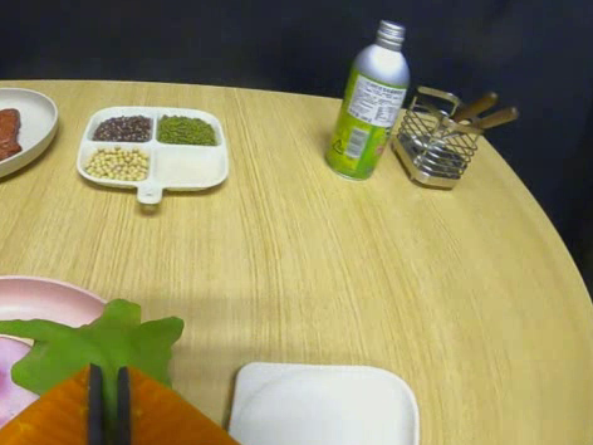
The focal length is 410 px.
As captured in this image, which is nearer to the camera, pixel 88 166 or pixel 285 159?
pixel 88 166

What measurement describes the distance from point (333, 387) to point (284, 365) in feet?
0.128

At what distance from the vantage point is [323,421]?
235 millimetres

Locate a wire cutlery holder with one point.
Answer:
(437, 141)

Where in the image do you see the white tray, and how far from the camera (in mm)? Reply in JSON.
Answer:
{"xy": [327, 421], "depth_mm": 236}

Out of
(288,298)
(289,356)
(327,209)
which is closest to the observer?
(289,356)

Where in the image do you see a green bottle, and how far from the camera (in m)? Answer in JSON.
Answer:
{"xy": [368, 103], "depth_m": 0.404}

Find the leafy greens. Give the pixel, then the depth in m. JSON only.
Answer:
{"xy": [101, 343], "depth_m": 0.138}

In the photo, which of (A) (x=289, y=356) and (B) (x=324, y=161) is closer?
(A) (x=289, y=356)

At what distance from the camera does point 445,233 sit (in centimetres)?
44.3

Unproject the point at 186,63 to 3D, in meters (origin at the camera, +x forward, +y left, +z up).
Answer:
(0.631, 0.166, 0.307)

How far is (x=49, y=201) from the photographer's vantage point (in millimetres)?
319

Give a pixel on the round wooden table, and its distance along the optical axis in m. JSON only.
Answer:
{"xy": [302, 264], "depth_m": 0.345}

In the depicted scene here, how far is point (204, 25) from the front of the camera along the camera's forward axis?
0.587m

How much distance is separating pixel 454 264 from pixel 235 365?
25.7 centimetres

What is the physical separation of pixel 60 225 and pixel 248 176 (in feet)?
0.654

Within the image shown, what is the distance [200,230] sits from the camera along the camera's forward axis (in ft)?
1.130

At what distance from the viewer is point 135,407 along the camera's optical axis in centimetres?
10.5

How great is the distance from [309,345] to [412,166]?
30.9cm

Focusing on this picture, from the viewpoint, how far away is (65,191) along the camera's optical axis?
33.5 centimetres

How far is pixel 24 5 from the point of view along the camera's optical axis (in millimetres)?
492

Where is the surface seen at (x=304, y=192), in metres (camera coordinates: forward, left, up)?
(0.430, -0.009, 0.034)
